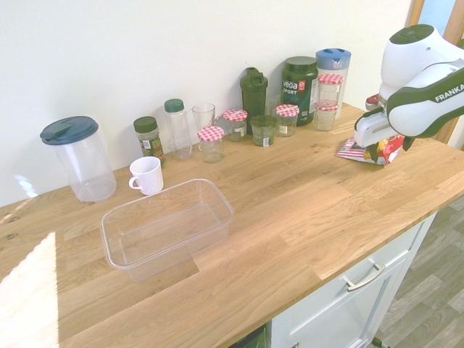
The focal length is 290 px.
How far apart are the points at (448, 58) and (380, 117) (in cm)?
17.6
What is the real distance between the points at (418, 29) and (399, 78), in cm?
8.6
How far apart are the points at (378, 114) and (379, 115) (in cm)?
0.4
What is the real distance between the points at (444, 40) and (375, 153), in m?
0.301
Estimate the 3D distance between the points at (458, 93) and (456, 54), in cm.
13.1
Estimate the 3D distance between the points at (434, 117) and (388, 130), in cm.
22.7
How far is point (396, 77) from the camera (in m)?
0.553
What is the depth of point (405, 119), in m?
0.487
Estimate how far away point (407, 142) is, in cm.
74.8
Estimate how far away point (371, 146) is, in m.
0.719
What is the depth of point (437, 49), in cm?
49.2
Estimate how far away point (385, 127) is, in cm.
66.7
